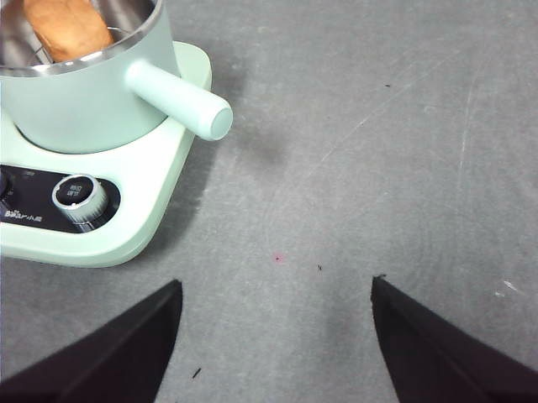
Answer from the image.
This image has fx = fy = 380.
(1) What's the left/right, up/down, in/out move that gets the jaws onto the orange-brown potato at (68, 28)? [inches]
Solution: left: 5.9 / up: 3.5 / forward: 7.8
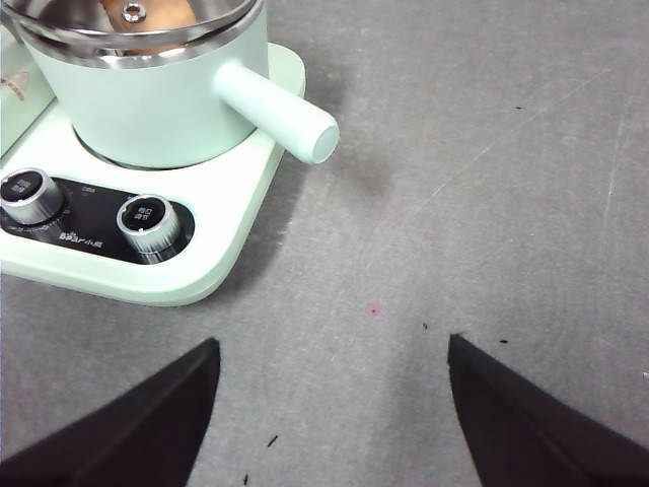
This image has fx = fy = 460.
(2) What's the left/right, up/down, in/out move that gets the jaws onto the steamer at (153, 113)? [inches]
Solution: left: 4.4 / up: 1.7 / forward: 7.6
